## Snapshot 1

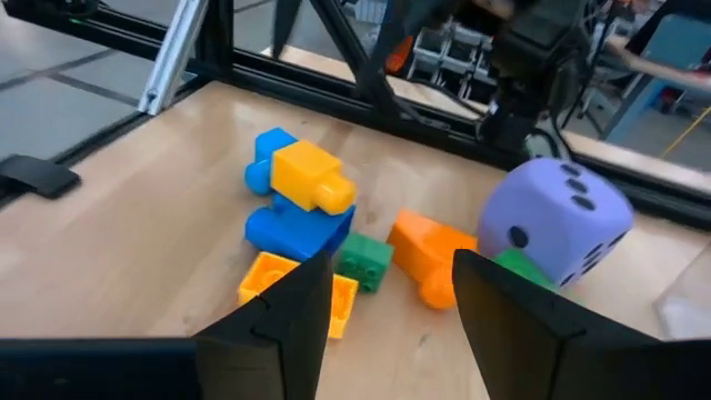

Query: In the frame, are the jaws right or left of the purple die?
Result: left
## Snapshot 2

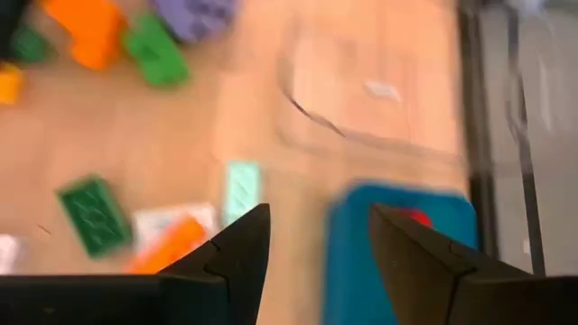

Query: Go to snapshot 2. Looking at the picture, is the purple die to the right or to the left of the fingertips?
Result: left
